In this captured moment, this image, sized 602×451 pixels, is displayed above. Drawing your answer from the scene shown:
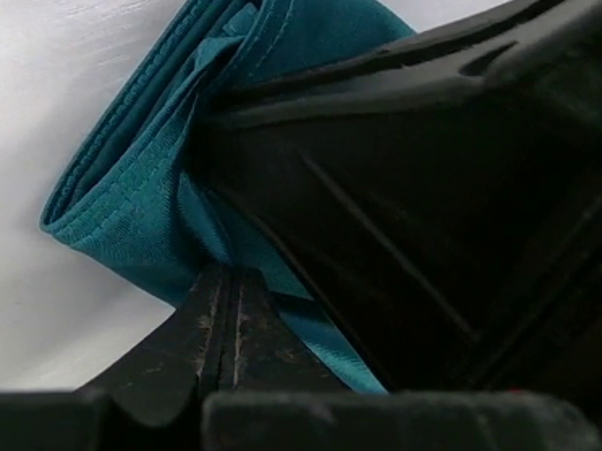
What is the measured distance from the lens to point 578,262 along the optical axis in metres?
0.083

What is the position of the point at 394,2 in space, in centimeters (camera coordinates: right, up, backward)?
(2.6, 6.2, -17.7)

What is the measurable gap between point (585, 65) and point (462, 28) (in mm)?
42

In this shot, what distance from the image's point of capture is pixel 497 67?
0.086 meters

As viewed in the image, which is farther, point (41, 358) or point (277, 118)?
point (41, 358)

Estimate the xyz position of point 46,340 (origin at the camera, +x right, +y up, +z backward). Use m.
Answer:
(-0.064, -0.029, -0.156)

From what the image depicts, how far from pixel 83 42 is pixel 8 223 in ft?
0.149

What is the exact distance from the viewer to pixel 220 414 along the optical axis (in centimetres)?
3.5

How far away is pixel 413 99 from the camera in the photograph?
0.315 feet

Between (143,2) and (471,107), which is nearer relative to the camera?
(471,107)

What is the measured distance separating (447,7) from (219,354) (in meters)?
0.136

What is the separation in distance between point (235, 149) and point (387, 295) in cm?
4.2

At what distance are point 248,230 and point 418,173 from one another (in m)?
0.052

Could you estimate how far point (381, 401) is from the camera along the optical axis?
1.37 inches

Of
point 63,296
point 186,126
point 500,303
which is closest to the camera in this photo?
point 500,303

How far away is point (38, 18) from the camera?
5.27 inches

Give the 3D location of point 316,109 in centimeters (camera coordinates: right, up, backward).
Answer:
(0.3, 2.0, -11.0)

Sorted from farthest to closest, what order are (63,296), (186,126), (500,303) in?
1. (63,296)
2. (186,126)
3. (500,303)

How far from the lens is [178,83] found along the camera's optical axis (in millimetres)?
143

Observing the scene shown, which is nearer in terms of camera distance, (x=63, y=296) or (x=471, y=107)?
(x=471, y=107)

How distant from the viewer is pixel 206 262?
0.147 m

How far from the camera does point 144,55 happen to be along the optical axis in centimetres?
14.8
